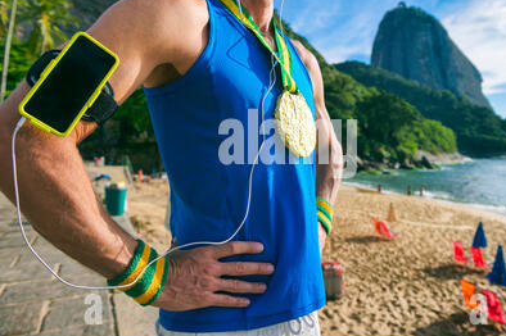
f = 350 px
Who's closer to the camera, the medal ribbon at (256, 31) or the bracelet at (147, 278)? The bracelet
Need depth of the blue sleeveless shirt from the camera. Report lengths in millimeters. 514mm
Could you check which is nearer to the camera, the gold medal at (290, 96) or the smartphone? The smartphone
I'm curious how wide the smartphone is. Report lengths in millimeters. 66mm
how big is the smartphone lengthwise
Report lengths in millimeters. 118mm
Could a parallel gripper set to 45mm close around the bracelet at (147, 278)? No
